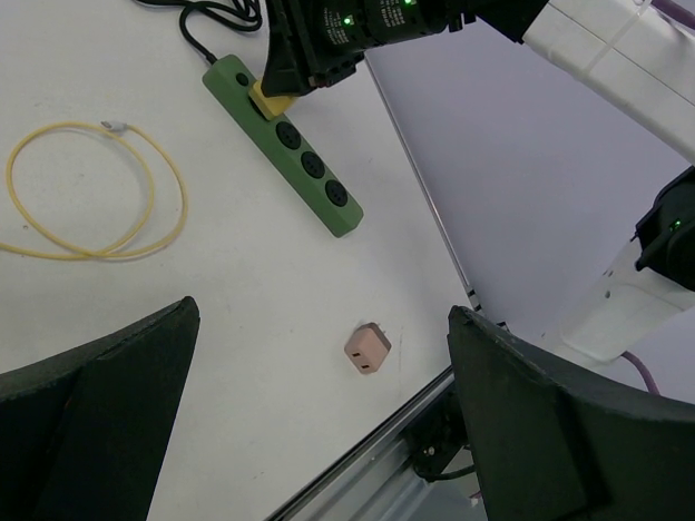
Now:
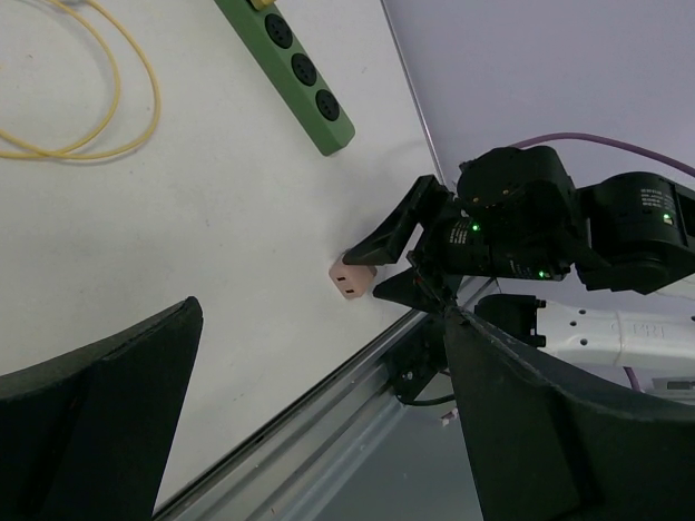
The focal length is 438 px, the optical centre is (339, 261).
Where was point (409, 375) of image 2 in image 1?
[431, 451]
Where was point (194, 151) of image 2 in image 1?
[216, 244]
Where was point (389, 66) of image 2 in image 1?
[393, 154]
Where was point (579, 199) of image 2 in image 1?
moved
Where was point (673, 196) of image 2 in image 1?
moved
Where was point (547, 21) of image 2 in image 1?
[534, 107]
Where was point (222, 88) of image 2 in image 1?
[241, 187]
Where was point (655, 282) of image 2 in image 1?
moved
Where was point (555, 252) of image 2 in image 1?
moved
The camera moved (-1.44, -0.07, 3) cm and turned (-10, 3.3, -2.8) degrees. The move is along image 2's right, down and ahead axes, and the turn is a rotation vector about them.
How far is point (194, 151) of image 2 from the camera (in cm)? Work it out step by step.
Same point in image 1: (216, 244)
Lens distortion: small
Without the rotation = (216, 244) rotated by (10, -3.3, 2.8) degrees = (188, 158)
Disparity in y = 158 - 151 = 7 px, too small to triangulate
Depth: about 37.8 cm
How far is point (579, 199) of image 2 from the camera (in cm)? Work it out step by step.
Same point in image 1: it moved, so can't triangulate
Depth: about 33.5 cm
